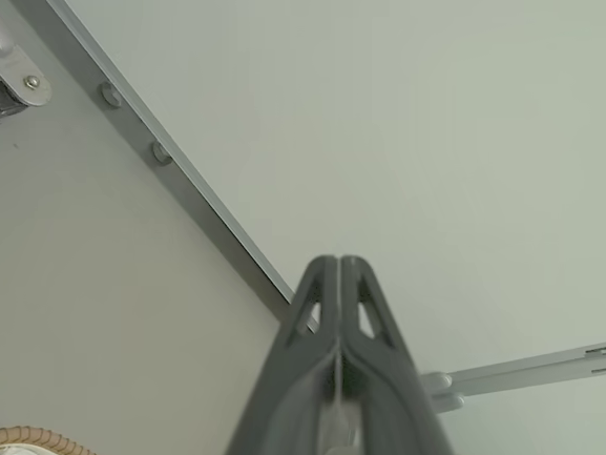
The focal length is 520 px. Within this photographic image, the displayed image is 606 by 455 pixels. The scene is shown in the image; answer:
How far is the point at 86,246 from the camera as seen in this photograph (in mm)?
621

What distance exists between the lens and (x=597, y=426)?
905 millimetres

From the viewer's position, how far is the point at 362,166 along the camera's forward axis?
0.660m

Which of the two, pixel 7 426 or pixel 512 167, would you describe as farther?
pixel 512 167

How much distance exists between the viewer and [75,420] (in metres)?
0.537

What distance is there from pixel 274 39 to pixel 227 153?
6.73 inches

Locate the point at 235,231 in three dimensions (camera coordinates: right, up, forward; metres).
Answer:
(-0.098, -0.006, 0.771)

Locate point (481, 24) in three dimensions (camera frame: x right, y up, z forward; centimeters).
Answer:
(18.6, 21.1, 52.6)

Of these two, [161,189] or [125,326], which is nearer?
[125,326]

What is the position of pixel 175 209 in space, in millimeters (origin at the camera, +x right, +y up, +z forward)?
(-189, 27, 777)

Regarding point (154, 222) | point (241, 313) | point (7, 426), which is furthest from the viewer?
point (241, 313)

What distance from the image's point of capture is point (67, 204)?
0.618m

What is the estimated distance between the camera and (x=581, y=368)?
2.692 ft

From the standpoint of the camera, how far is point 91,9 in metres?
0.600

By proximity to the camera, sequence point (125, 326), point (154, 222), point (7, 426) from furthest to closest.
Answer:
point (154, 222), point (125, 326), point (7, 426)

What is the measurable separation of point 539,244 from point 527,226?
0.036m

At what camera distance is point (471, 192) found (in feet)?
2.145

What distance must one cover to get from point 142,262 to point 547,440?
32.63 inches

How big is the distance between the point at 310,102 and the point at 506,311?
44.1 cm

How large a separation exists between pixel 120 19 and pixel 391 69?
31.6 centimetres

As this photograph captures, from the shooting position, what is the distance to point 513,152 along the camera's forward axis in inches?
23.99

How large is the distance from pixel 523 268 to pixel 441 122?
10.33 inches

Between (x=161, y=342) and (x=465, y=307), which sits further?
(x=465, y=307)
